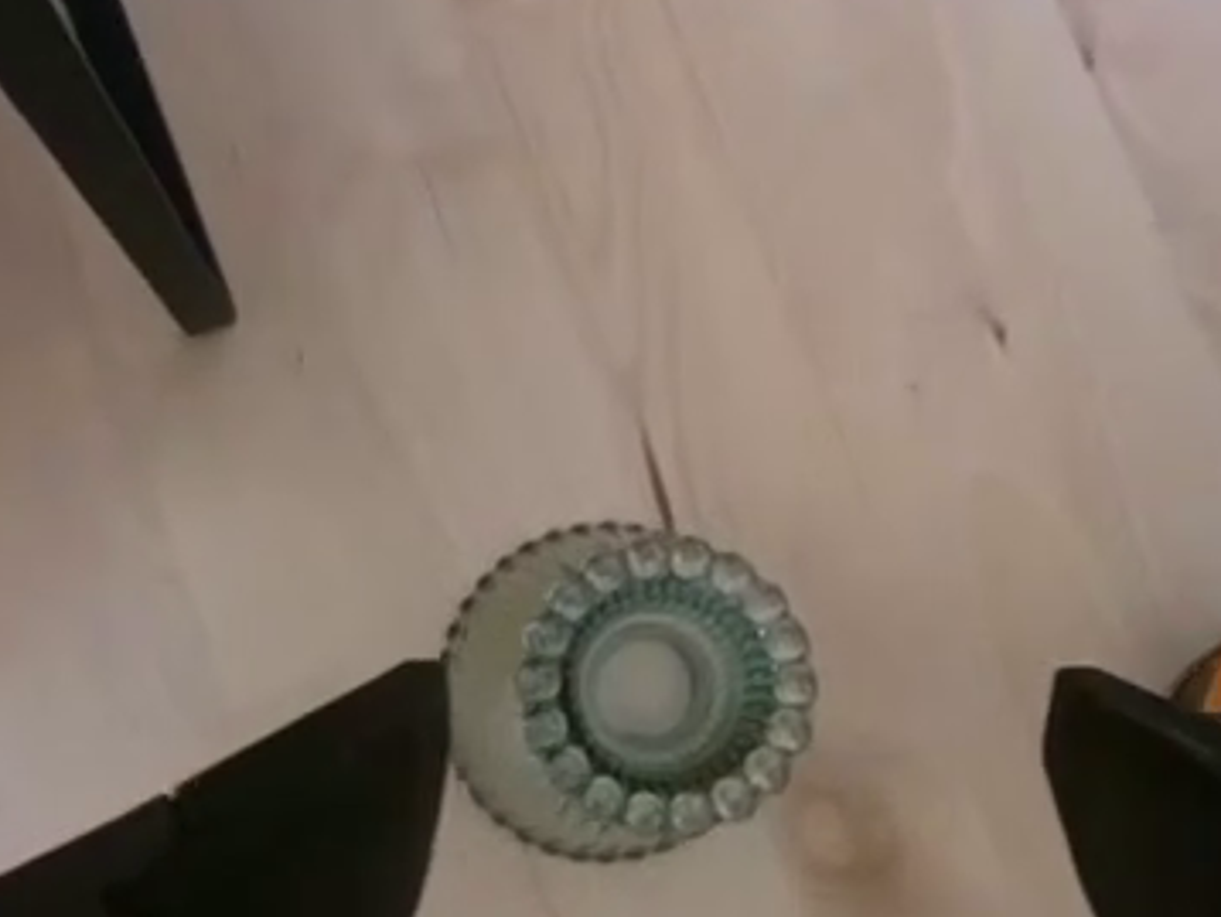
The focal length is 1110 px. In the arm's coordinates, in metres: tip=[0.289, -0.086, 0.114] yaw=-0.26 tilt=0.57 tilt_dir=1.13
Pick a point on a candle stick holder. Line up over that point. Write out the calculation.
Candle stick holder: pixel (632, 686)
Spot straight below the gripper: (683, 722)
Offset right in the picture ≈ -0.008 m
Offset up in the picture ≈ 0.005 m
Picture right, in the arm's axes = (cos(yaw), sin(yaw)) = (cos(-0.26), sin(-0.26)) = (0.966, -0.257)
Picture up, in the arm's axes = (-sin(yaw), cos(yaw)) = (0.257, 0.966)
Move = offset right · picture right + offset up · picture up = -0.008 · (0.966, -0.257) + 0.005 · (0.257, 0.966) = (-0.006, 0.007) m
New position = tip + move = (0.289, -0.086) + (-0.006, 0.007) = (0.283, -0.079) m
Length of the move = √((-0.006)² + 0.007²) = 0.009 m
Already lined up (within 0.02 m)? 0.009 < 0.02, so yes
